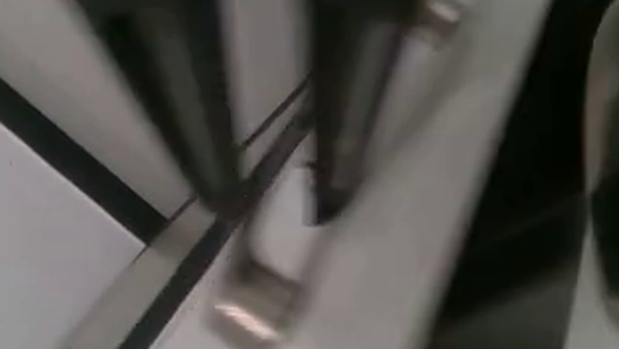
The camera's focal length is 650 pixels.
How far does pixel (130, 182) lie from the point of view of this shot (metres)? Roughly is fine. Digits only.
1.08
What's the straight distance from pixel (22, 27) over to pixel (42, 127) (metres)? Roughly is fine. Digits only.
0.16
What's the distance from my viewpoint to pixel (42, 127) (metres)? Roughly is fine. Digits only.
1.06
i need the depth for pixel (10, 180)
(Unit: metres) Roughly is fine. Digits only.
0.97
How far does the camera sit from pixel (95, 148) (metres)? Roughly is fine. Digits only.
1.08
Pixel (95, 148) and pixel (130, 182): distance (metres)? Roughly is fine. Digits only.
0.08
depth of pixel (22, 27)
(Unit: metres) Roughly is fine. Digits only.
1.00
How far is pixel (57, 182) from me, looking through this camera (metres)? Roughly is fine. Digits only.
1.02
